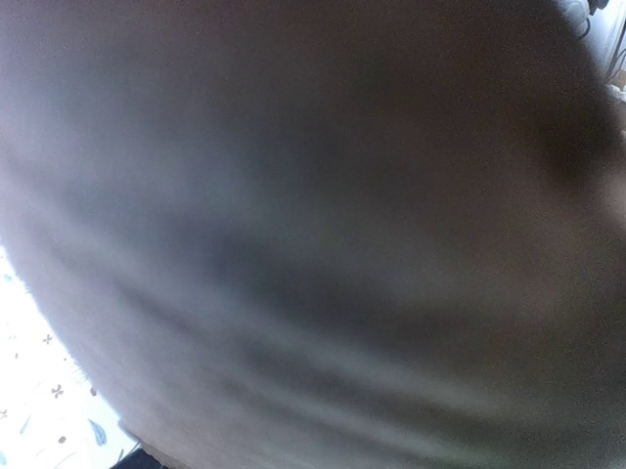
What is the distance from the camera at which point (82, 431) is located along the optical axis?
176mm

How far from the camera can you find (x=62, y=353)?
0.716ft

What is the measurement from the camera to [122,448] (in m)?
0.175

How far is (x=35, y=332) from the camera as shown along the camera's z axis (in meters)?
0.226

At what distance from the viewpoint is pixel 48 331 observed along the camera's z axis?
9.05 inches
